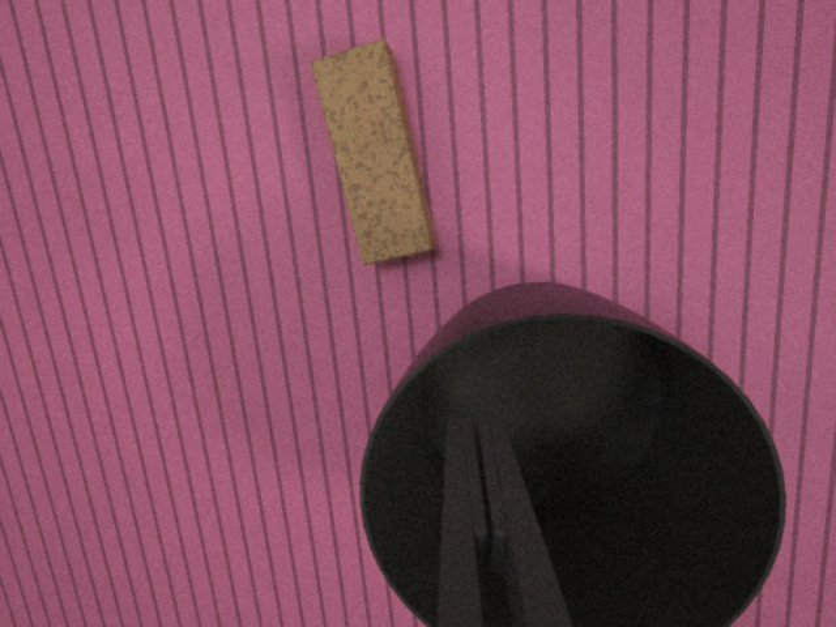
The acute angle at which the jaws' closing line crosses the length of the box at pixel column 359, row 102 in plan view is 76 deg.
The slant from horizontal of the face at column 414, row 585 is 89 deg.
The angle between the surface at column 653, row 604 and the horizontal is 88 deg.
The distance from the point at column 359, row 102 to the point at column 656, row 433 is 17.8 cm.
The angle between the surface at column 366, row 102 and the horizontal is 0 deg.
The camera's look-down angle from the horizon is 74 deg.
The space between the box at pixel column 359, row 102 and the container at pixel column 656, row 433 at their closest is 2.6 cm.
